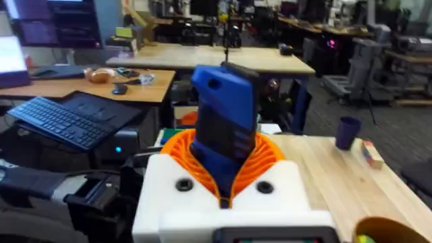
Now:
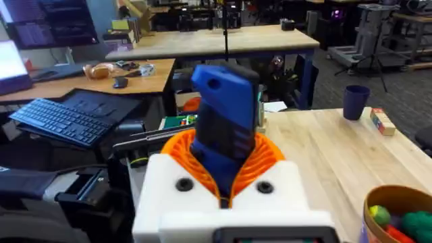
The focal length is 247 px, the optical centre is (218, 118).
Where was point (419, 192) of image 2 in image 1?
[404, 224]
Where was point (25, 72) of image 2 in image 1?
[25, 68]
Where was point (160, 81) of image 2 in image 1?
[159, 91]
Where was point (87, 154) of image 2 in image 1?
[75, 157]
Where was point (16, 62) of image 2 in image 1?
[17, 57]
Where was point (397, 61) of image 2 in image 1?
[386, 95]
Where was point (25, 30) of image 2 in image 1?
[30, 28]
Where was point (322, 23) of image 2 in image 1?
[318, 51]
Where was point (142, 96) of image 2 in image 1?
[141, 105]
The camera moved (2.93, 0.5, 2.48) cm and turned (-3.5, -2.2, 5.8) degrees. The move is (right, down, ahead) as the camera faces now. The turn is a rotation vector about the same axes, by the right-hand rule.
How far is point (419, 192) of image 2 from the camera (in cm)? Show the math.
In image 1: (404, 224)
Lens distortion: small
Corrected for the turn = (404, 224) rotated by (3.5, 2.2, -5.8) degrees = (424, 190)
Parallax in x = 424 − 419 = 5 px, too small to triangulate
Depth ≈ 45.0 cm
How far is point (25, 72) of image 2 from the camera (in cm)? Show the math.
In image 1: (25, 68)
Lens distortion: small
Corrected for the turn = (25, 68) rotated by (3.5, 2.2, -5.8) degrees = (33, 73)
Parallax in x = 33 − 25 = 8 px, too small to triangulate
Depth ≈ 160.1 cm
